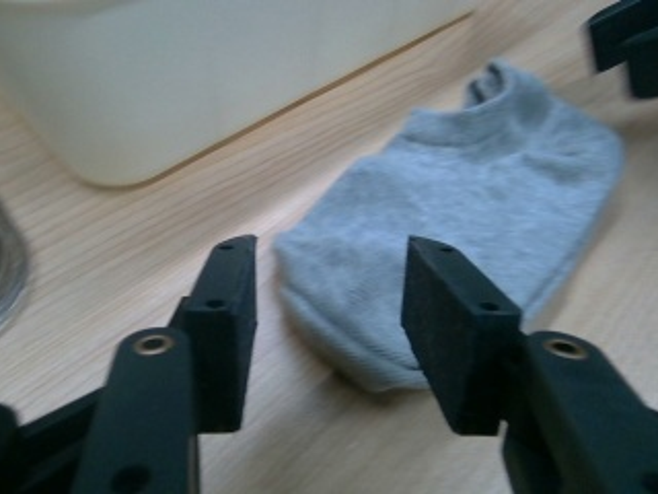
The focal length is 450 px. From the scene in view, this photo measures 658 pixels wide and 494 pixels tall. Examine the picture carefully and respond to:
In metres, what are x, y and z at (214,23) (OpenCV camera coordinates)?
(-0.040, -0.078, 0.152)

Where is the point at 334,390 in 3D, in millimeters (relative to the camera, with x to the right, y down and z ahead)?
(1, 42, 131)

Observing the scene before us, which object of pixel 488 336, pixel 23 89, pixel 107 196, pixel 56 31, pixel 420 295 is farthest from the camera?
pixel 107 196

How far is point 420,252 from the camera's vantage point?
0.314ft

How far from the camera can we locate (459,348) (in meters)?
0.078

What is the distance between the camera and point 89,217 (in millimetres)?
163

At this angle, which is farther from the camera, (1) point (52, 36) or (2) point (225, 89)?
(2) point (225, 89)

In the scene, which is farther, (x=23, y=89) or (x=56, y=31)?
(x=23, y=89)

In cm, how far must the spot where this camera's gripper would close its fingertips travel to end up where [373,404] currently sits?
4.3

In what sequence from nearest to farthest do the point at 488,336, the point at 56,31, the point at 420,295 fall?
1. the point at 488,336
2. the point at 420,295
3. the point at 56,31

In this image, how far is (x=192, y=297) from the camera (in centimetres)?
7.7

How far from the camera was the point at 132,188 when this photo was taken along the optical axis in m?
0.174

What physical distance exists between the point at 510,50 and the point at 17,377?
293mm

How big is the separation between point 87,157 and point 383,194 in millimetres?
110

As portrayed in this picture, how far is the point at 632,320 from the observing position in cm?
15.7

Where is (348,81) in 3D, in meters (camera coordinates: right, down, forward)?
(0.010, -0.088, 0.238)

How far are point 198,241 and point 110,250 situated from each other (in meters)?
0.032

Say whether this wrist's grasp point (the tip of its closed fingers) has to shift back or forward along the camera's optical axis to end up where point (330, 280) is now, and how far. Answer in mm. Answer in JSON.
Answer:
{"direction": "forward", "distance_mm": 31}

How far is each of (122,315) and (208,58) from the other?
0.314 ft

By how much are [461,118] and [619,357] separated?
3.89 inches

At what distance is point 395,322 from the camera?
12.6 cm

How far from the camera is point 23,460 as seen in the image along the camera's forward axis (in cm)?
5.5

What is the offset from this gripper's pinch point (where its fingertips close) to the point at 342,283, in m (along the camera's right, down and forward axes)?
(0.005, 0.004, 0.029)

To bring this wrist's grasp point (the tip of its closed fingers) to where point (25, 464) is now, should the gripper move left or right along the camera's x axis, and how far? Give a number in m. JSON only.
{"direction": "left", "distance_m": 0.039}

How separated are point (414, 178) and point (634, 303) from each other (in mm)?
86

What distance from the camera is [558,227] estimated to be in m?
0.162

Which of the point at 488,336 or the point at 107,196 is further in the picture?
the point at 107,196
